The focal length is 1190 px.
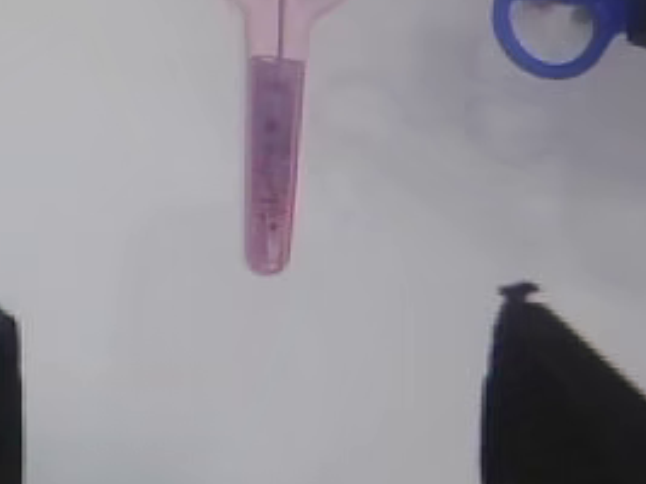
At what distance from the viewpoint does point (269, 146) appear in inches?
14.83

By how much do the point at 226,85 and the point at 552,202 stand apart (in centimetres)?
11.8

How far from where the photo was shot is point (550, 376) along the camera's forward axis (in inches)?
4.12

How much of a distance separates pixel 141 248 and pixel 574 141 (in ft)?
0.512

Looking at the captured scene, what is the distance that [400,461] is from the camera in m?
0.380

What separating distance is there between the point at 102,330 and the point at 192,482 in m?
0.051

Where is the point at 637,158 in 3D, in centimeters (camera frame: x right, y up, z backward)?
(10.9, 3.0, -42.4)

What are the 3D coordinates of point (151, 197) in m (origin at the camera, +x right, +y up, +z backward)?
(-0.053, 0.013, -0.364)

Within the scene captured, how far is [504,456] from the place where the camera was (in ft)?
0.383

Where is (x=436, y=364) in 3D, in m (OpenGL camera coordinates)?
(0.035, -0.038, -0.388)

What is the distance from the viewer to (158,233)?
1.191 ft

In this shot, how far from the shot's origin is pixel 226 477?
0.361m

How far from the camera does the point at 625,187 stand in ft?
1.379

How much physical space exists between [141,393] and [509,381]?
25.4cm

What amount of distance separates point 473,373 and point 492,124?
8.3 cm

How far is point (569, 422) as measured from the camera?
98 millimetres

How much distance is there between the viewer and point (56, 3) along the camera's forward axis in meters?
0.362
